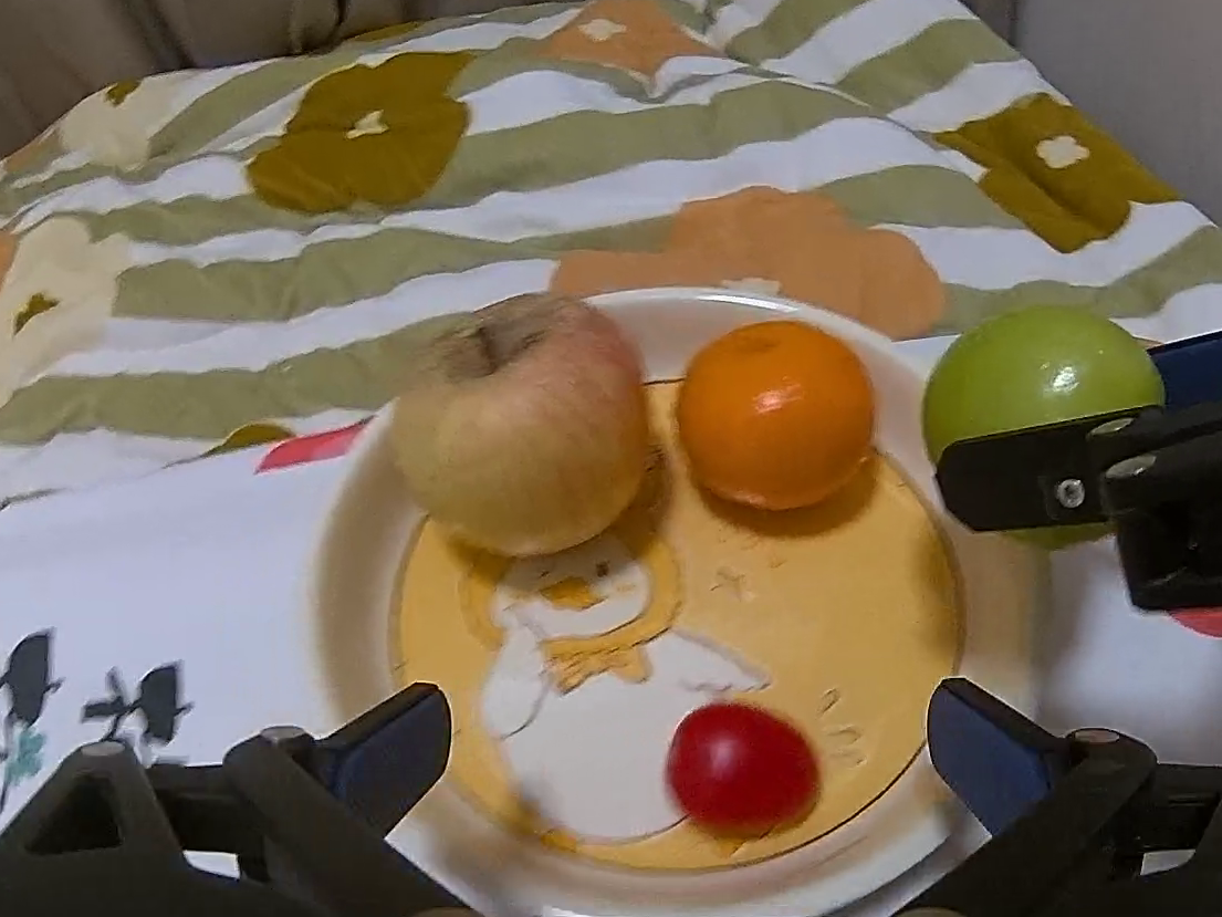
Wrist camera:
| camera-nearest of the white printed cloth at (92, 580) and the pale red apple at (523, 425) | The pale red apple. |
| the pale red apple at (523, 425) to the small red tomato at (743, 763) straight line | 9 cm. |
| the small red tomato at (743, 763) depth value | 18 cm. |
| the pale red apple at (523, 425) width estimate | 7 cm. |
